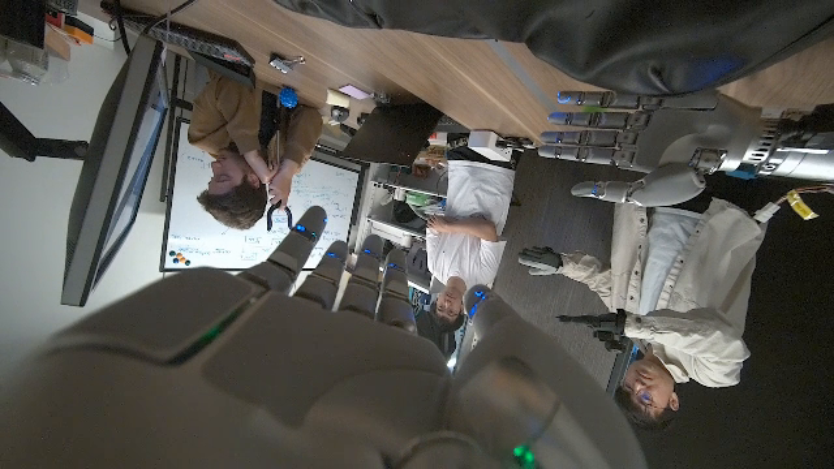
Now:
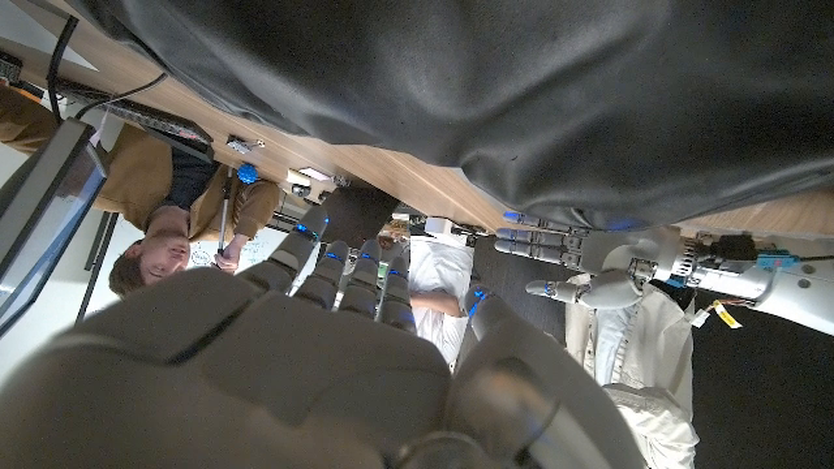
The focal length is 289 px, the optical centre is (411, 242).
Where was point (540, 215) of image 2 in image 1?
[609, 84]
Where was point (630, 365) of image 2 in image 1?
[683, 285]
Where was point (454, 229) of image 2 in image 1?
[498, 143]
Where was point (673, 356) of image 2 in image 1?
[733, 274]
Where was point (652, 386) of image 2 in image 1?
[705, 306]
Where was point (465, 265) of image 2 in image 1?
[505, 189]
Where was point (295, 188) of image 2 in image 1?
[334, 111]
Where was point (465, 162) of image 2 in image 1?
[531, 33]
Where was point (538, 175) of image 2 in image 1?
[617, 28]
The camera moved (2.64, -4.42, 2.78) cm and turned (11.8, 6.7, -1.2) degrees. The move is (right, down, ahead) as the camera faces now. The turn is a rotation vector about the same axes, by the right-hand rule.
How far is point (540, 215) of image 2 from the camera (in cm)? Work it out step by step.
In image 1: (609, 84)
Lens distortion: small, but non-square pixels can throw off triangulation
Depth ≈ 25.9 cm
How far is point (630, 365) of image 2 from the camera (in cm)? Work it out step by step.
In image 1: (683, 285)
Lens distortion: small, but non-square pixels can throw off triangulation
Depth ≈ 121.1 cm
